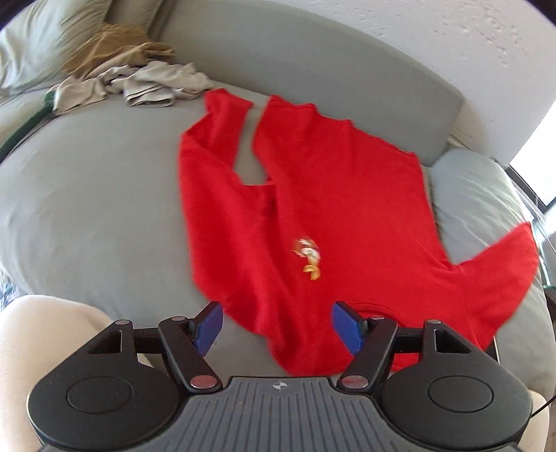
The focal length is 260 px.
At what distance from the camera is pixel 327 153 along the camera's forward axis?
449 mm

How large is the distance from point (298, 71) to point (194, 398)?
26.30 inches

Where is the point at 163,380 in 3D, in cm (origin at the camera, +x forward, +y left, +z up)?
(5.7, 3.2, -3.6)

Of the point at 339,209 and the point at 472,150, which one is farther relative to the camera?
the point at 472,150

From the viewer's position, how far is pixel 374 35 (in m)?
0.516

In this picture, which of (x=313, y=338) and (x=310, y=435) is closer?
(x=310, y=435)

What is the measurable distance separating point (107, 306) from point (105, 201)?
13.0 centimetres

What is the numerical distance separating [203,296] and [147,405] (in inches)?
6.86

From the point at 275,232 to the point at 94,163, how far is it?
265 millimetres

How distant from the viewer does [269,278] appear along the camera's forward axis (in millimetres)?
229

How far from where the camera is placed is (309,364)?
0.663 ft

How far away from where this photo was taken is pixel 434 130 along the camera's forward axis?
0.539 m

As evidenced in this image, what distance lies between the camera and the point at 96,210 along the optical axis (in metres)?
0.231

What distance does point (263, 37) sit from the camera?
1.634 feet

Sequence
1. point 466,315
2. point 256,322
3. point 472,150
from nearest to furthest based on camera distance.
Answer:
1. point 256,322
2. point 466,315
3. point 472,150

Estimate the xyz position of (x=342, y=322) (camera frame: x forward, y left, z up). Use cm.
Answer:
(12.3, -3.1, -3.9)

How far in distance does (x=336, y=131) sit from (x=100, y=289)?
0.512m

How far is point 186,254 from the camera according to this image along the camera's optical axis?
0.237m

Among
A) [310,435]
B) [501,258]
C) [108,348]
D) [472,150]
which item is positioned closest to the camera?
[310,435]

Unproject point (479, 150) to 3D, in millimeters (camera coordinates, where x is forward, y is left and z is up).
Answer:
(650, -686, 324)

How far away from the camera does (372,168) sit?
0.464 metres

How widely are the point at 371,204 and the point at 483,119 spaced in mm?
644

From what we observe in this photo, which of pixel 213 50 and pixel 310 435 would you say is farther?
pixel 213 50
